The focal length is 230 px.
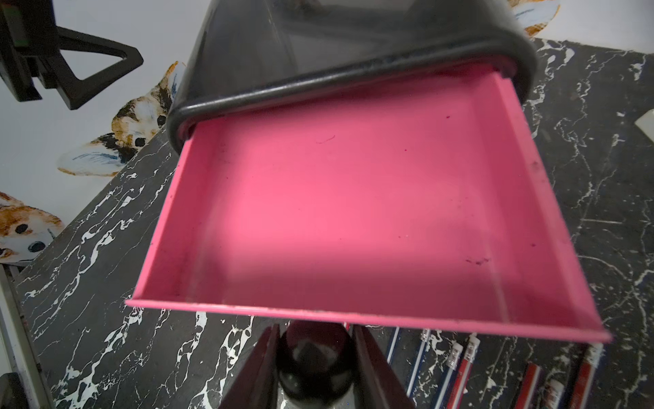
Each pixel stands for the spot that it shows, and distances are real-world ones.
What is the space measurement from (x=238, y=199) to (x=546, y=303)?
5.85 inches

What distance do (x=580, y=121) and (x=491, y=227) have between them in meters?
0.279

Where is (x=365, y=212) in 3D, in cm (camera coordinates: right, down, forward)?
(2.5, 0.2, 12.0)

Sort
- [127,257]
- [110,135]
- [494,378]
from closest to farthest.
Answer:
[494,378] → [127,257] → [110,135]

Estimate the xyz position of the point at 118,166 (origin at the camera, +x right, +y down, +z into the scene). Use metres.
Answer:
(-0.405, -0.079, 0.466)

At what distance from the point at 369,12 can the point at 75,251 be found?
1.618 ft

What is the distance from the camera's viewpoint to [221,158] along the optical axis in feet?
0.500

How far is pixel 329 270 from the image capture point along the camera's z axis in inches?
4.49

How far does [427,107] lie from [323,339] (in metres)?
0.126

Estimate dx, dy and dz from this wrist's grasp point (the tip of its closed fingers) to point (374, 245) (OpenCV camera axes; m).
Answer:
(0.028, -0.033, 0.019)

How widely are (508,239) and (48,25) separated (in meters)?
0.304

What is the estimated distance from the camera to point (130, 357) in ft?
0.868

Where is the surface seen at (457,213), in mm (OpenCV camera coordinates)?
(68, 3, 111)

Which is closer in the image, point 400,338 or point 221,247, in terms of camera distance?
point 221,247

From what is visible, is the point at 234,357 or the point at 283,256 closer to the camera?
the point at 283,256

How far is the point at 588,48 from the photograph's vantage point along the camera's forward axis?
0.952ft

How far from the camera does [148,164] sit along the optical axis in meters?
0.399

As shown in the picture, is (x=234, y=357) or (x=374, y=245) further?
(x=234, y=357)

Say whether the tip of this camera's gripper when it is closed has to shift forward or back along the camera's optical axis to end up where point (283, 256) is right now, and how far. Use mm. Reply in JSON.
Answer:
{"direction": "forward", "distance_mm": 26}

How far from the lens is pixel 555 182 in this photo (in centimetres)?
23.6

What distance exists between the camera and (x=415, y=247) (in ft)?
0.361

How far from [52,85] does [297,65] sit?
0.218 meters

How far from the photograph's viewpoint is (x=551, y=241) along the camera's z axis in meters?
0.079

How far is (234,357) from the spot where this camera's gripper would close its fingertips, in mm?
193

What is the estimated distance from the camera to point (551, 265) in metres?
0.080

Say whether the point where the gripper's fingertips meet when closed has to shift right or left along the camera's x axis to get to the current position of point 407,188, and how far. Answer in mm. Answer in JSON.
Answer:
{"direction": "right", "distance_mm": 47}

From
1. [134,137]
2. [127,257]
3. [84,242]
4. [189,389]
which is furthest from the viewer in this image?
[134,137]
